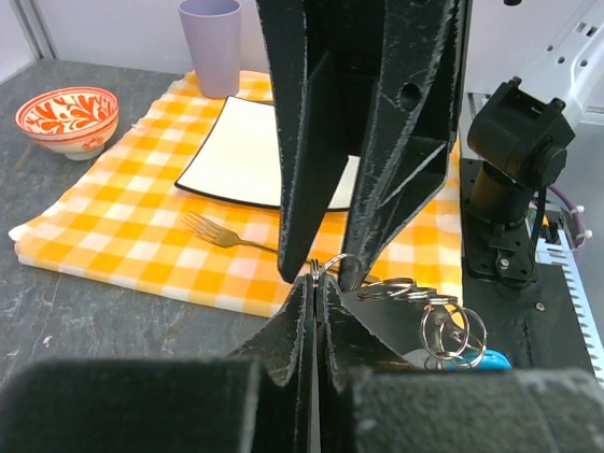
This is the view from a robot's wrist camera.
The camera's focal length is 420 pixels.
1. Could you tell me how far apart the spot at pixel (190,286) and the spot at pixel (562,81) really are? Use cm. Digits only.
37.9
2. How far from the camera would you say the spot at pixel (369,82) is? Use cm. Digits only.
17.7
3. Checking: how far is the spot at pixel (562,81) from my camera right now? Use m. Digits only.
0.353
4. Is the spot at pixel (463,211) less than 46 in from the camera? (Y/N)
Y
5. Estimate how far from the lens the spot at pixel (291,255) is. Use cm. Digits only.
17.8
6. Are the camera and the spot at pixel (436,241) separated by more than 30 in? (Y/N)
N
